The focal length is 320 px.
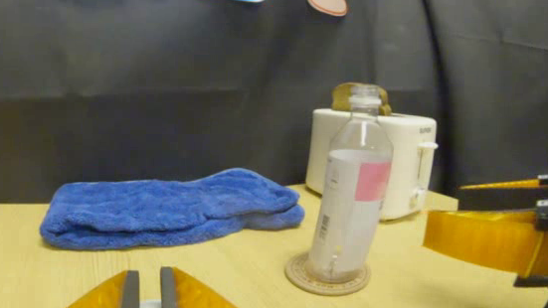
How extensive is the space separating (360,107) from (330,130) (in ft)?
0.914

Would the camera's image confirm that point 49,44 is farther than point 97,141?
No

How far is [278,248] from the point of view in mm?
389

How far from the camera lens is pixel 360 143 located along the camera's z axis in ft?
0.928

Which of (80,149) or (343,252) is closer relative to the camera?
(343,252)

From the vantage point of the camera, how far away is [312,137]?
2.062 feet

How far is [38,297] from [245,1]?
0.602m

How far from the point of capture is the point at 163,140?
504 millimetres

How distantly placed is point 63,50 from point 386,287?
21.96 inches

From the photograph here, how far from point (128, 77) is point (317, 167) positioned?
39.0cm

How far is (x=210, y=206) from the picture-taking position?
0.429 meters

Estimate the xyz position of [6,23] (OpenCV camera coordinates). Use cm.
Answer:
(-37.6, -22.8, 30.6)

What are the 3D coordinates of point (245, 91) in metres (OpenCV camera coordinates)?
(-0.049, -0.127, 0.570)

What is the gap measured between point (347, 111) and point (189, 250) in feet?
1.222

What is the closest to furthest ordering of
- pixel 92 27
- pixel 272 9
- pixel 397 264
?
pixel 397 264
pixel 92 27
pixel 272 9

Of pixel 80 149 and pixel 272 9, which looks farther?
pixel 272 9

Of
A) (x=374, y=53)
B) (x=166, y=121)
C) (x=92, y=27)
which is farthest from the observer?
(x=374, y=53)

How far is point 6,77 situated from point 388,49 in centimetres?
84.4

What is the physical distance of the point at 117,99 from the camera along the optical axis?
44.2cm

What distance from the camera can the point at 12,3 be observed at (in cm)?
30.4

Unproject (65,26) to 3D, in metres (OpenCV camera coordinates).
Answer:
(-0.299, -0.226, 0.366)

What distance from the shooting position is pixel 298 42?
618 millimetres

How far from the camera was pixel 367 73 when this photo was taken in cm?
74.4
